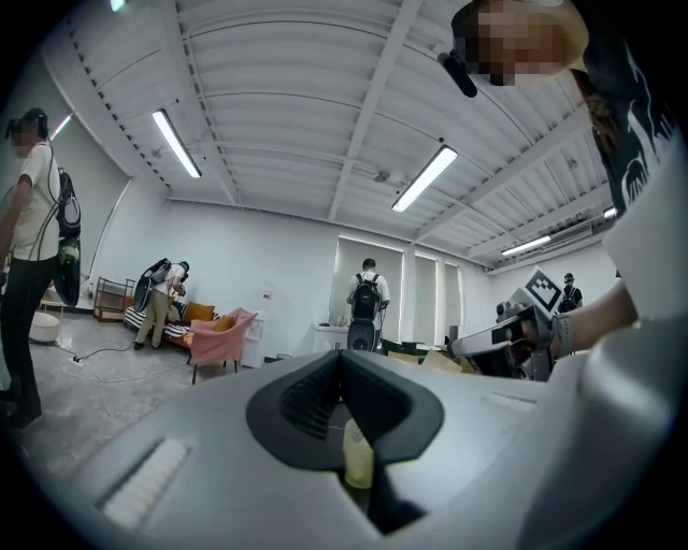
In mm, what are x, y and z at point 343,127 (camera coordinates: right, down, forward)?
(52, -1571, 1428)

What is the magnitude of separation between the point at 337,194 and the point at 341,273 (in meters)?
1.442

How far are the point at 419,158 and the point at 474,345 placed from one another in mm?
2269

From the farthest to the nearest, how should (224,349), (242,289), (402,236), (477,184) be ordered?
(402,236), (242,289), (477,184), (224,349)

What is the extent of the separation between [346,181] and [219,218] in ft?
8.409

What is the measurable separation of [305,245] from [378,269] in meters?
1.572

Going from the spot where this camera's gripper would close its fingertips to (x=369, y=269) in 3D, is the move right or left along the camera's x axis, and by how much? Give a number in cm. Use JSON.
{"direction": "right", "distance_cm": 42.2}

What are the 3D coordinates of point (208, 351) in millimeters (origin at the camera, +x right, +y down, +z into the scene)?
(-1340, 835, 1292)

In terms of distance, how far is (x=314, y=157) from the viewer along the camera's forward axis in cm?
186.4

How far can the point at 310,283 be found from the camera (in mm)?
2887

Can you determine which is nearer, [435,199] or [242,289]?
[435,199]

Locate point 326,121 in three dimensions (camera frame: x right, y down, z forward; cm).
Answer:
(-13.4, -160.5, 137.6)

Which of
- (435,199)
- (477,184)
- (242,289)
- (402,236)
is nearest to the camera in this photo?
(477,184)

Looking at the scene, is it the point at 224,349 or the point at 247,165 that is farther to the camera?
the point at 247,165

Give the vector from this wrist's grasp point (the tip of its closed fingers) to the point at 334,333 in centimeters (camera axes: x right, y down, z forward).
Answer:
(-6.6, 87.5, 218.5)

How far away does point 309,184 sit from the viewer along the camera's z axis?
2389mm

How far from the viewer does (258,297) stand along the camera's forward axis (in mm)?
2306

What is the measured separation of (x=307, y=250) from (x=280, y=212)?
2.972ft

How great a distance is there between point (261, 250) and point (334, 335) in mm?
1958

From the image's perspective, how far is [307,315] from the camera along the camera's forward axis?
2.749 meters

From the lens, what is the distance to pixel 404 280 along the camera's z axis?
3.390m

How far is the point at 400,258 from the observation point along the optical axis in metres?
3.550

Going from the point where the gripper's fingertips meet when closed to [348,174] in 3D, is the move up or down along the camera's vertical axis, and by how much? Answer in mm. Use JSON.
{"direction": "up", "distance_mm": 1310}

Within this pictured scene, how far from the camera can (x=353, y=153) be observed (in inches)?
63.08

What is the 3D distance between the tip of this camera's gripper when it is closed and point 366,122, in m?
1.876

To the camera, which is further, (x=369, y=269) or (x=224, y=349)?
(x=369, y=269)

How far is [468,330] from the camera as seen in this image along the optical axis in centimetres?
335.5
